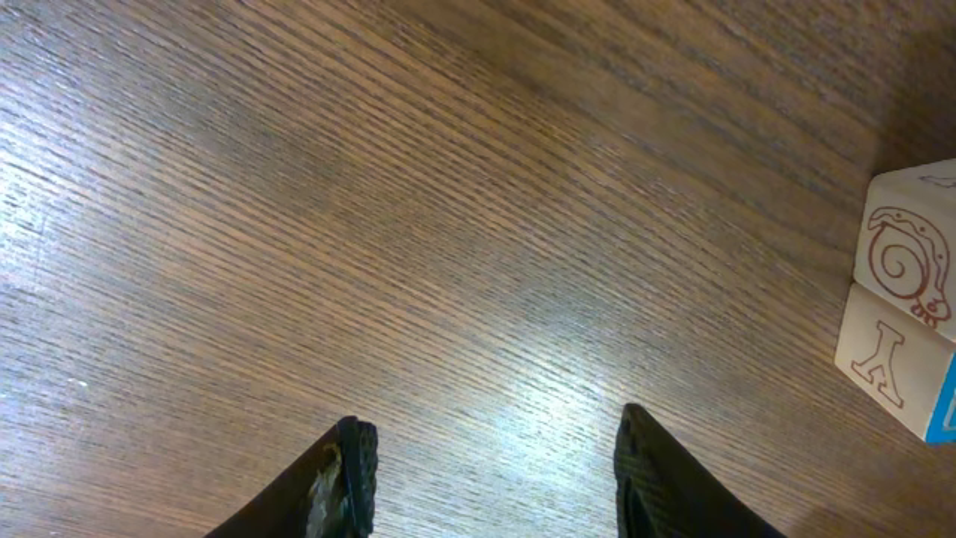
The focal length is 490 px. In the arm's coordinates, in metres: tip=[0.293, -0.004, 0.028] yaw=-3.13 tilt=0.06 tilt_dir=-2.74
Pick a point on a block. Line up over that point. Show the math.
Block: at (894, 356)
Spot straight below the gripper: (467, 331)
Gap right in the image ~ 0.105 m
Gap up in the image ~ 0.002 m
Image right, in the arm's axes = (cos(yaw), sin(yaw)) = (cos(-3.13), sin(-3.13)) = (-1.000, -0.012)
Image up, in the arm's axes = (-sin(yaw), cos(yaw)) = (0.012, -1.000)
Move = gap right * image right + gap up * image up = 0.105 * (-1.000, -0.012) + 0.002 * (0.012, -1.000) = (-0.105, -0.003) m
New position = tip + move = (0.293, -0.004) + (-0.105, -0.003) = (0.188, -0.007) m
Length of the move = sqrt((-0.105)**2 + (-0.003)**2) = 0.105 m
Lined up to begin with (within 0.02 m)? 0.105 >= 0.02, so no
